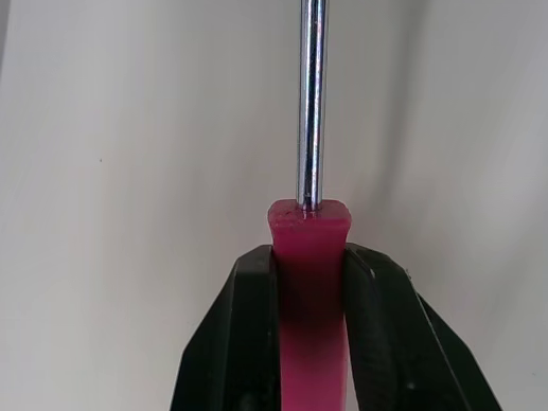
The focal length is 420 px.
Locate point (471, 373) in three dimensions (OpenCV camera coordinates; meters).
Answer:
(0.030, 0.025, 0.062)

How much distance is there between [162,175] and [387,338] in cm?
10.1

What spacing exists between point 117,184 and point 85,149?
0.018 m

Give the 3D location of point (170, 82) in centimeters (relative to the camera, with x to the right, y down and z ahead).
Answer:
(-3.3, -4.0, 13.6)

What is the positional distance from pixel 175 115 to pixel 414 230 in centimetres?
8.3

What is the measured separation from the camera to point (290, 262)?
0.087 meters

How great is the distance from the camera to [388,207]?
0.409 ft

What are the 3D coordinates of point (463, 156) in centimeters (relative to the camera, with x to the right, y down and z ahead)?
(5.3, -1.4, 11.7)

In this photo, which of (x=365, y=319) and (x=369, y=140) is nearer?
(x=365, y=319)

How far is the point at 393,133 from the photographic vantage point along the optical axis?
120 millimetres

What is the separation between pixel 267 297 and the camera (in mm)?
71

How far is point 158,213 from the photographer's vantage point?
0.145 meters

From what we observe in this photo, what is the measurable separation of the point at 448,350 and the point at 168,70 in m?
0.114

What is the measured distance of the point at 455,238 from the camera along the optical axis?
4.79 inches

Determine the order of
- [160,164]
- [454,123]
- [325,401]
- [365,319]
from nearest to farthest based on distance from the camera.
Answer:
[365,319] < [325,401] < [454,123] < [160,164]

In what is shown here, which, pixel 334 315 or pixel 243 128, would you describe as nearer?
pixel 334 315

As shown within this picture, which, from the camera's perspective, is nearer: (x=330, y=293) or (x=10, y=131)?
(x=330, y=293)

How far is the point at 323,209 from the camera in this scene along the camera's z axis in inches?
3.75

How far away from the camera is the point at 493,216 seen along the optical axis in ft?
0.388

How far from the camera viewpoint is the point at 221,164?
5.32 inches

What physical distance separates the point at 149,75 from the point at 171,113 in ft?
0.046

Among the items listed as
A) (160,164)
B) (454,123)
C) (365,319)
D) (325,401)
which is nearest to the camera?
(365,319)

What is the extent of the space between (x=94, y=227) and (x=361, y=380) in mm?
117
